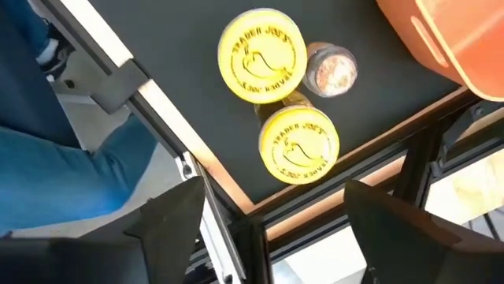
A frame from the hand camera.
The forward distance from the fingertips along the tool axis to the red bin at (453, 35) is 6 inches.
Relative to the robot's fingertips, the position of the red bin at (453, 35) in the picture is higher.
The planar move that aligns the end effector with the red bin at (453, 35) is 7 inches to the right and 3 inches up.
